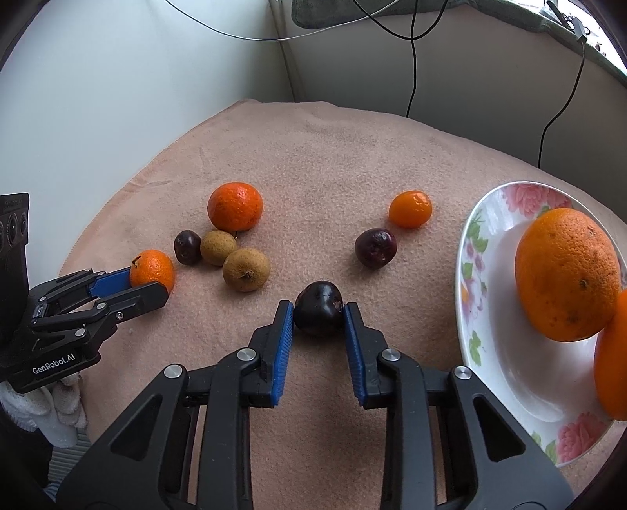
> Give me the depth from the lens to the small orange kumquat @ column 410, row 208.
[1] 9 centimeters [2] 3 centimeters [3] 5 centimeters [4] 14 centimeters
4
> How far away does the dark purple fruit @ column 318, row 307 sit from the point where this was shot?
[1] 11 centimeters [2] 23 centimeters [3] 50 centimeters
1
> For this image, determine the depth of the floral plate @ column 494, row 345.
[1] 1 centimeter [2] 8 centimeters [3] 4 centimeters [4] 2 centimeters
2
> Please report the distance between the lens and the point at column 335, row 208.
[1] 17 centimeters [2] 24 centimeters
1
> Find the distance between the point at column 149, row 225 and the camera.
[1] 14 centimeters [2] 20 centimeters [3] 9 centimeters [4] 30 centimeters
2
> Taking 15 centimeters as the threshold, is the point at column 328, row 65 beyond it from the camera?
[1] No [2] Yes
2
